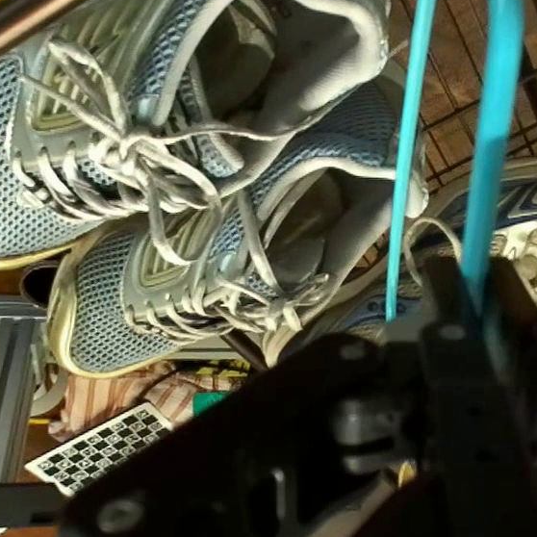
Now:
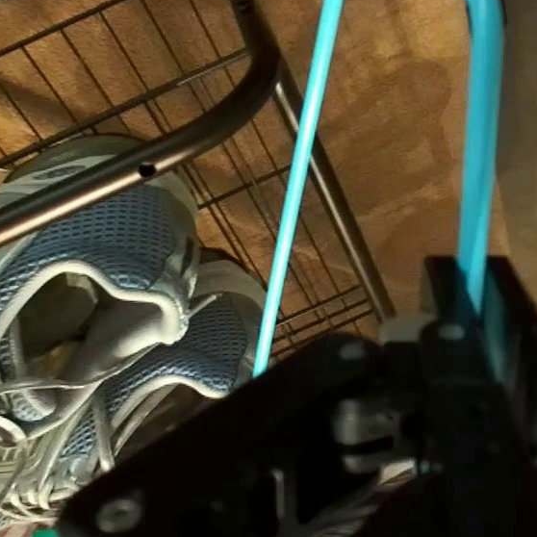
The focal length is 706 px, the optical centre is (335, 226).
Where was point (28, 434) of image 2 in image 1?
[219, 190]
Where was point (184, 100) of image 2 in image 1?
out of view
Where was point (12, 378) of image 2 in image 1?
[198, 121]
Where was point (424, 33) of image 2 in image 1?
out of view
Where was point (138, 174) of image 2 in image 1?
out of view
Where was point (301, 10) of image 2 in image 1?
out of view
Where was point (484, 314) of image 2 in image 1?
on the gripper
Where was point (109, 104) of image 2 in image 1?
out of view
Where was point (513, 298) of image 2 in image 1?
on the gripper
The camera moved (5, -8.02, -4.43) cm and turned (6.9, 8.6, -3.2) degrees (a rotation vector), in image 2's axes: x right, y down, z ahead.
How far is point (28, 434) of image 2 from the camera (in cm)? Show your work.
Same point in image 1: (219, 190)
Lens distortion: small
With the camera's turn undone = (219, 190) rotated by (-6.9, -8.6, 3.2) degrees = (106, 266)
Shift in y = 266 - 434 = -168 px
Pixels from centre = 266 - 226 = 40 px
Depth = (focal length * move down - pixels from centre * move ahead) / shift = (706 * (-8.02) - 40 * (-4.43)) / (-168) = (-5662.12 - (-177.2)) / (-168) = -5484.92 / (-168) = 32.6 cm
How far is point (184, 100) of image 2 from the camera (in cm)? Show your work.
Same point in image 1: out of view, so can't triangulate
Estimated depth ≈ 68.5 cm
